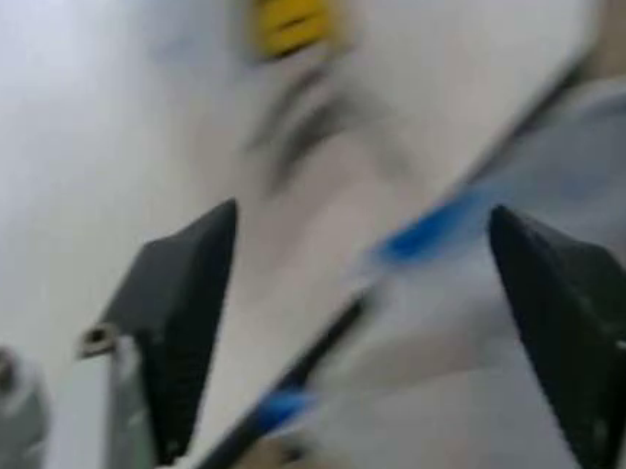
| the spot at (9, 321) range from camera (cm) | 36.9 |
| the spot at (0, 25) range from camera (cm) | 28.6 |
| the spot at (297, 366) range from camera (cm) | 61.7 |
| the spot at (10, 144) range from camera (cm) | 31.7 |
